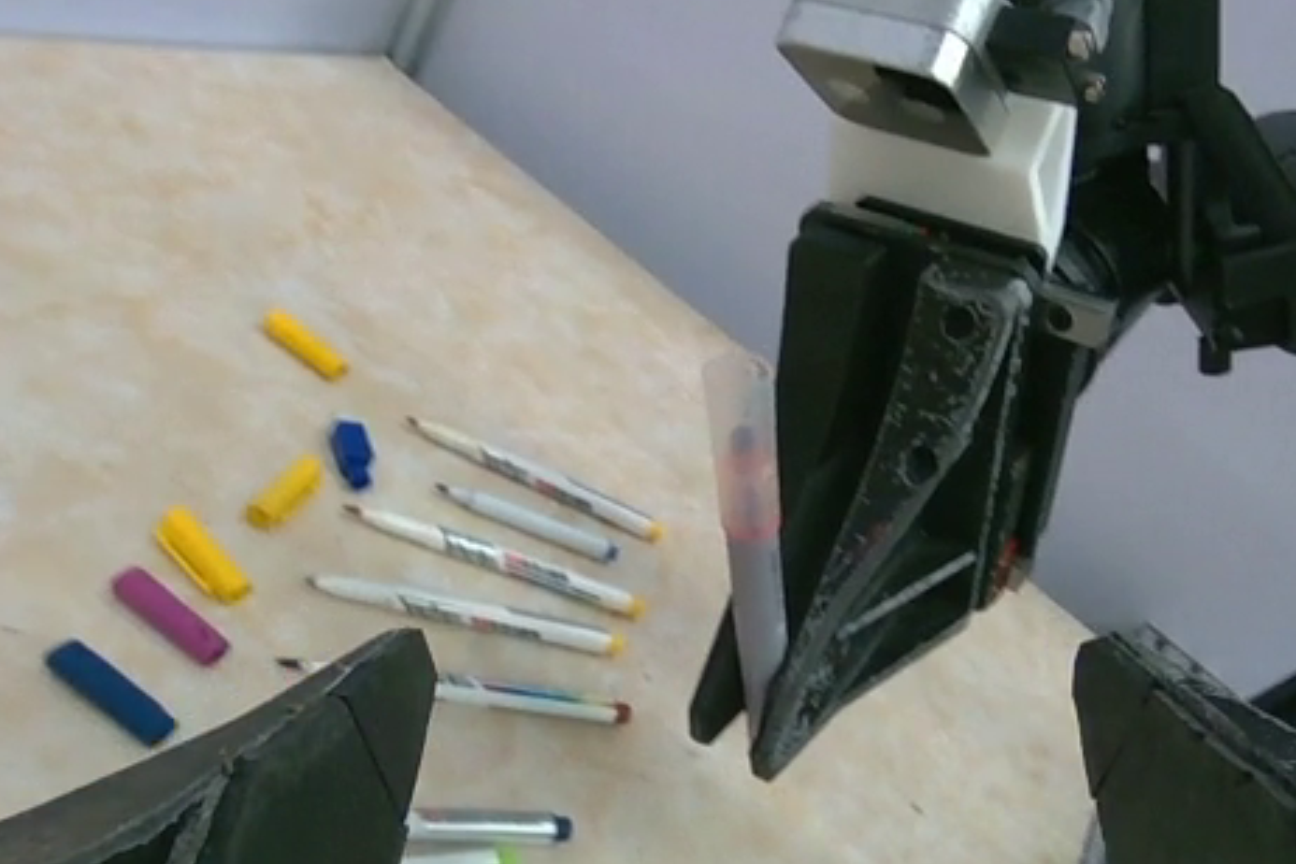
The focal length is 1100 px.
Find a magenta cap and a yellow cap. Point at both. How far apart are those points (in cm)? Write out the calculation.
Magenta cap: pixel (152, 601), depth ≈ 36.1 cm
Yellow cap: pixel (183, 537), depth ≈ 38.7 cm
Offset across the image ≈ 2.1 cm
Depth offset = 38.7 - 36.1 = 2.6 cm
Total distance = √(offset across the image² + depth offset²) = √(2.1² + 2.6²) = 3.3 cm
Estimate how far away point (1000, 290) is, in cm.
23.7
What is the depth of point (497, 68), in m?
0.852
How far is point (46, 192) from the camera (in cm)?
50.2
